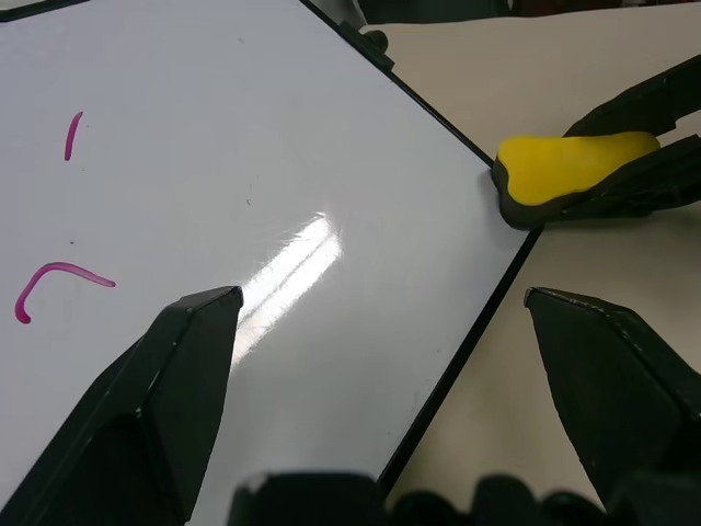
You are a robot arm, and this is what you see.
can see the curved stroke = Yes.
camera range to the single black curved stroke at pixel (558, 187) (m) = No single black curved stroke in view.
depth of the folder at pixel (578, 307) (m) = No folder visible.
